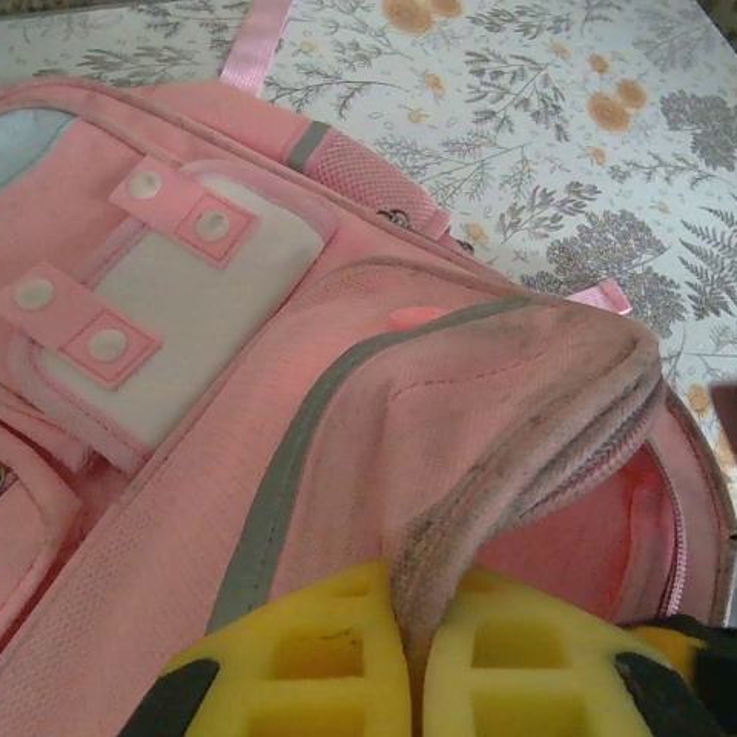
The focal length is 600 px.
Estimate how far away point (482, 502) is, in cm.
7.5
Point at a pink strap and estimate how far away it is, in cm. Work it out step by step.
Location: (255, 45)
Edge pixels: (237, 33), (276, 48)
Apparent size = sqrt((276 - 237)^2 + (48 - 33)^2) = 42 px
Physical size ≈ 2.7 cm
Depth = focal length * physical size / apparent size = 600 * 2.7 / 42 = 38.6 cm
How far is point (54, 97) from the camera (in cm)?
29.8
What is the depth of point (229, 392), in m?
0.22
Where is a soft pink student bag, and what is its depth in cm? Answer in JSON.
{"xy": [188, 356], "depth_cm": 23.2}
